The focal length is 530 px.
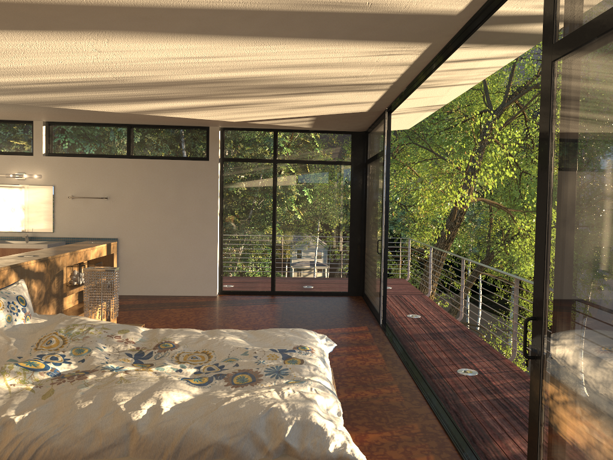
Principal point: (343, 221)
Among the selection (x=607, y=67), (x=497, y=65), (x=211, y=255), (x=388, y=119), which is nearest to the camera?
(x=607, y=67)

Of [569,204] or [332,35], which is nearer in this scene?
[569,204]

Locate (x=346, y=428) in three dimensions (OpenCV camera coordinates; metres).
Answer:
(0.02, 1.31, 3.35)

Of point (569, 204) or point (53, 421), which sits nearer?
point (569, 204)

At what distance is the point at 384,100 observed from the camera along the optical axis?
17.8ft

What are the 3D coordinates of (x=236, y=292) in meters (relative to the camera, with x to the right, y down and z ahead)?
(-1.61, 1.05, 7.91)

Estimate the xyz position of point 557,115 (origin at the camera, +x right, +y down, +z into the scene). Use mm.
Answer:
(793, -395, 1959)

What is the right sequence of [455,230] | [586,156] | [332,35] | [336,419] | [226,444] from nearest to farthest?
[586,156] < [226,444] < [336,419] < [332,35] < [455,230]

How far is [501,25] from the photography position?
3231 millimetres

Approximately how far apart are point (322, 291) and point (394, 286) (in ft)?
5.01

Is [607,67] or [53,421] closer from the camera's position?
[607,67]

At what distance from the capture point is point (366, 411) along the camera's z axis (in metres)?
3.63

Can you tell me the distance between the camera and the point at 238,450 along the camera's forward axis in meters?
1.98

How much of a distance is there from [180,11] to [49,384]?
1.73 metres

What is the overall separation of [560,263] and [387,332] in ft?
13.2

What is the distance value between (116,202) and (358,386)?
5.13 meters

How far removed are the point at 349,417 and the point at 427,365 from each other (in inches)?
52.3

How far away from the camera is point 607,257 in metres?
1.62

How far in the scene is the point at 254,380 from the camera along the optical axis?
2527 mm

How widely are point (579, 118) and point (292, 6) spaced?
4.50 ft

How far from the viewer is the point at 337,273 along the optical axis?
802cm

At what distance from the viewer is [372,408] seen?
12.1ft

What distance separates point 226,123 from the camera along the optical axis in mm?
5962
